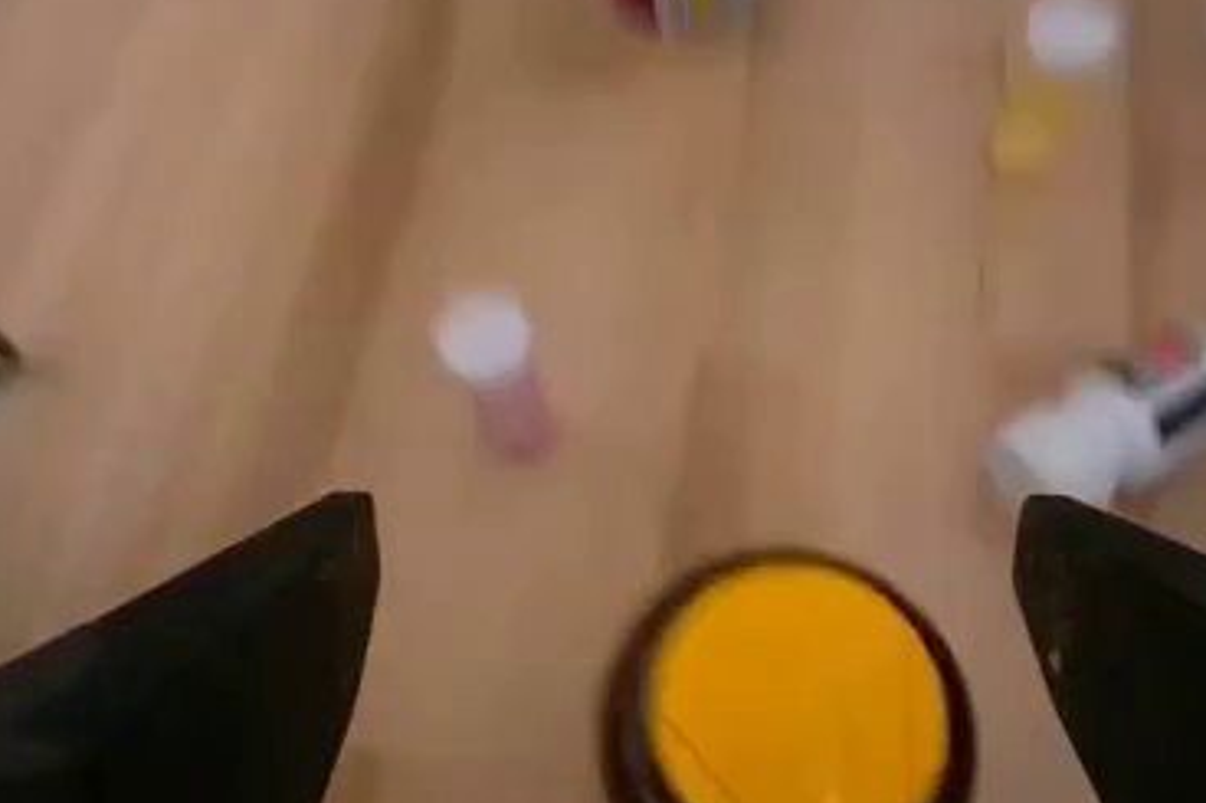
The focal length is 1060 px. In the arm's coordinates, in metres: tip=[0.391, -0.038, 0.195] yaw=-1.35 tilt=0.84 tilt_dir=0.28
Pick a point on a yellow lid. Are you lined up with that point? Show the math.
Yellow lid: at (794, 712)
Going straight down, the gripper lands at: (710, 691)
Offset right in the image: about 0.013 m
Offset up in the image: about -0.004 m
Image right, in the arm's axes = (cos(yaw), sin(yaw)) = (cos(-1.35), sin(-1.35)) = (0.219, -0.976)
Image up, in the arm's axes = (-sin(yaw), cos(yaw)) = (0.976, 0.219)
Move = offset right * image right + offset up * image up = 0.013 * (0.219, -0.976) + (-0.004) * (0.976, 0.219) = (-0.001, -0.014) m
Target = tip + move = (0.391, -0.038) + (-0.001, -0.014) = (0.390, -0.052) m
Distance to move = sqrt((-0.001)^2 + (-0.014)^2) = 0.014 m
Lined up (within 0.02 m)? 0.014 < 0.02, so yes
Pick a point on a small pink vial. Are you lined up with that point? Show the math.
Small pink vial: at (483, 329)
Going straight down, the gripper lands at: (710, 691)
Offset right in the image: about -0.055 m
Offset up in the image: about 0.110 m
Image right, in the arm's axes = (cos(yaw), sin(yaw)) = (cos(-1.35), sin(-1.35)) = (0.219, -0.976)
Image up, in the arm's axes = (-sin(yaw), cos(yaw)) = (0.976, 0.219)
Move = offset right * image right + offset up * image up = -0.055 * (0.219, -0.976) + 0.110 * (0.976, 0.219) = (0.095, 0.078) m
Target = tip + move = (0.391, -0.038) + (0.095, 0.078) = (0.486, 0.040) m
Distance to move = sqrt(0.095^2 + 0.078^2) = 0.123 m
Lined up (within 0.02 m)? 0.123 >= 0.02, so no
